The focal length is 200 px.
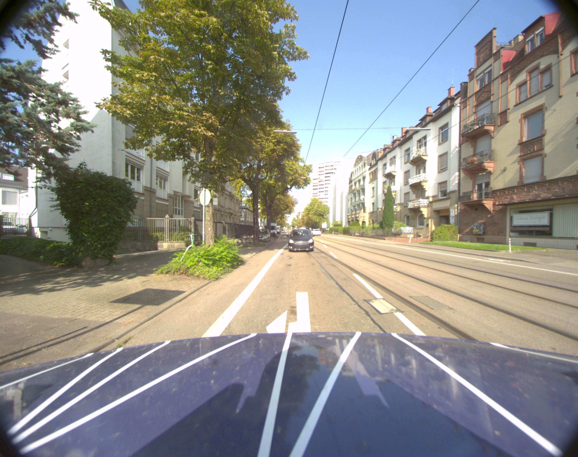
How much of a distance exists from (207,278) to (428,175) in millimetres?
30905

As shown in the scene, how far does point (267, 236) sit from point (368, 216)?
3329 cm

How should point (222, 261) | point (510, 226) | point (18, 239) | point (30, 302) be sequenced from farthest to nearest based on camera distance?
point (510, 226), point (18, 239), point (222, 261), point (30, 302)

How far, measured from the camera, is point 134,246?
14440 millimetres

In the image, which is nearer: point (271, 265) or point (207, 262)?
point (207, 262)

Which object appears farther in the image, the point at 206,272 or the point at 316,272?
the point at 316,272

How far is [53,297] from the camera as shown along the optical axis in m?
4.61

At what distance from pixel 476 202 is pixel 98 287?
90.6 feet

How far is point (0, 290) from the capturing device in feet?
16.2

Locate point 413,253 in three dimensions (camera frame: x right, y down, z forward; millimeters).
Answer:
(8221, 1520, 13577)

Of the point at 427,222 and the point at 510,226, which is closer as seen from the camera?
the point at 510,226

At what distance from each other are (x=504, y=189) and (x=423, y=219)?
449 inches

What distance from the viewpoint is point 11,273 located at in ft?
21.7

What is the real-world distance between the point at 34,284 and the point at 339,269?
909 cm

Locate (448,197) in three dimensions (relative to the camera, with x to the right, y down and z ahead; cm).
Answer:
(1897, -397, 2426)

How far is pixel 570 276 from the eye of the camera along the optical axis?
7.53 m

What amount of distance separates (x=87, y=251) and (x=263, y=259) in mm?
6765

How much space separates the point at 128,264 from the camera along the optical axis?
27.6 ft

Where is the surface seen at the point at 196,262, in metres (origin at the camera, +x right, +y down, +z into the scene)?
(-3.06, 1.03, 6.63)

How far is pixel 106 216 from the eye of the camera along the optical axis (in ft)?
22.2

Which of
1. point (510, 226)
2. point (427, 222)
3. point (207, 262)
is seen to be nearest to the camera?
point (207, 262)

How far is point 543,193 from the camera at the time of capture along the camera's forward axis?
50.2 feet

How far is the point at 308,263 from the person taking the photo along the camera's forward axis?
955 centimetres
